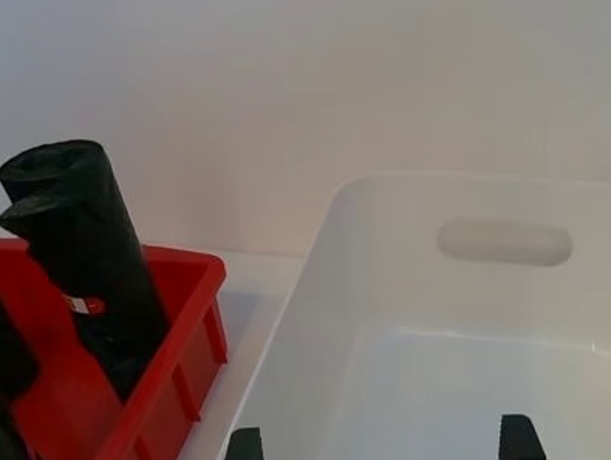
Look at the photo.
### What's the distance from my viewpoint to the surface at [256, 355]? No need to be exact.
Maybe 41 centimeters.

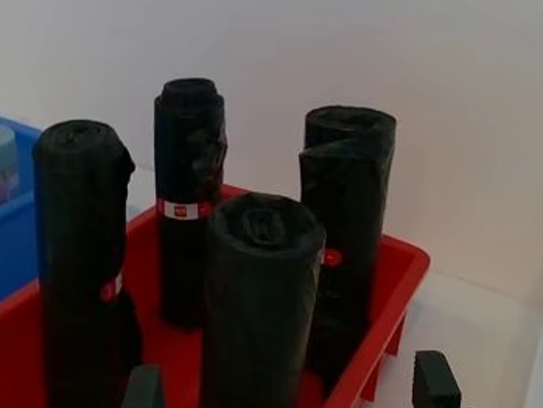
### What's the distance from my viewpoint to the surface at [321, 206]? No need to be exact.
Maybe 32 centimeters.

